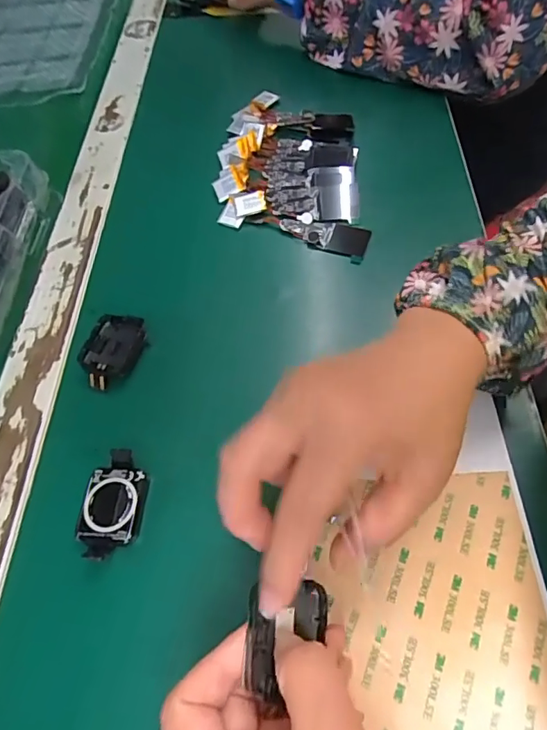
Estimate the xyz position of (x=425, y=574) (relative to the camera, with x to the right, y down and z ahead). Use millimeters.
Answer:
(79, 106, 249)

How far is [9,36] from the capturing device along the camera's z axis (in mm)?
546

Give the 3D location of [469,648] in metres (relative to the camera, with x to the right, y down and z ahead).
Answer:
(0.095, 0.134, 0.233)

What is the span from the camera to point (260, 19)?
51.7 cm

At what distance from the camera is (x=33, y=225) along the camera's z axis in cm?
38.0

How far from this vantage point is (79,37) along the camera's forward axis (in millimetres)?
531

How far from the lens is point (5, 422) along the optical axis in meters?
0.316

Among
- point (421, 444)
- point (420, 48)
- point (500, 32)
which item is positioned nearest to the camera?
point (421, 444)

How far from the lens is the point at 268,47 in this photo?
1.730 ft

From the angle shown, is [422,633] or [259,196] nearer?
[422,633]

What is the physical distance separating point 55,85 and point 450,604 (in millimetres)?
566

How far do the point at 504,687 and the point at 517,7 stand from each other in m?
0.459

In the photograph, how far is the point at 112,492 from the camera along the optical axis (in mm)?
279

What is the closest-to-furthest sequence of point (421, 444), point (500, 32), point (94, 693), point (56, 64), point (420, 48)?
point (421, 444)
point (94, 693)
point (500, 32)
point (420, 48)
point (56, 64)

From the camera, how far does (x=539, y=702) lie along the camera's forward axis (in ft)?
0.728

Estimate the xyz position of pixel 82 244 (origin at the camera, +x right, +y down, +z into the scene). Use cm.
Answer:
(-14.9, -9.7, 37.6)

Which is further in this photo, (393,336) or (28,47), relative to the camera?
(28,47)

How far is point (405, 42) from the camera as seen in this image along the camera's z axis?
1.293 ft

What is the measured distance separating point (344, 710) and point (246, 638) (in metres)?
0.050

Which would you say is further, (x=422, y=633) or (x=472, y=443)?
(x=472, y=443)

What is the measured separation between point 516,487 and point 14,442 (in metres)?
0.298

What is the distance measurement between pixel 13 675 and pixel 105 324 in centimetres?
19.3

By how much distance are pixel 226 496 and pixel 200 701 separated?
0.072 meters
